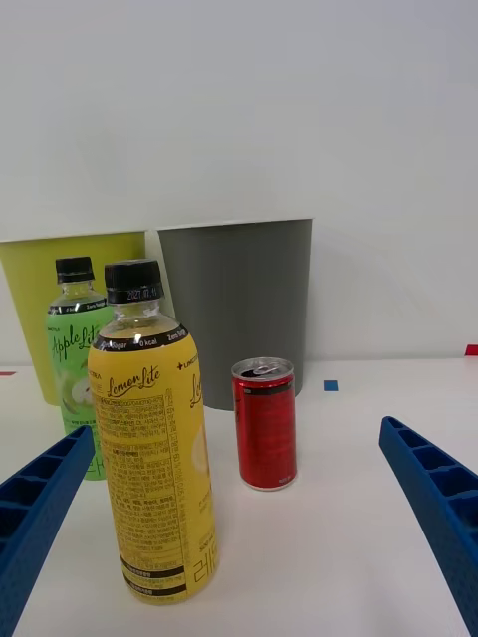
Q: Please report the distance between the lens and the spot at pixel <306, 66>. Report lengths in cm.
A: Approximately 53.4 cm.
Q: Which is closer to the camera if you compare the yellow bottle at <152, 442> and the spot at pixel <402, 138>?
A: the yellow bottle at <152, 442>
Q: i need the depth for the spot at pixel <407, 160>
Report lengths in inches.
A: 21.7 in from the camera.
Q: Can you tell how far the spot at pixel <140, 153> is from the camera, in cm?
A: 59.7 cm.
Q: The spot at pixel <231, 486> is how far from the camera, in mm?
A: About 346 mm.
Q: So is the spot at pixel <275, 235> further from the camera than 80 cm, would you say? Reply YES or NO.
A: NO.
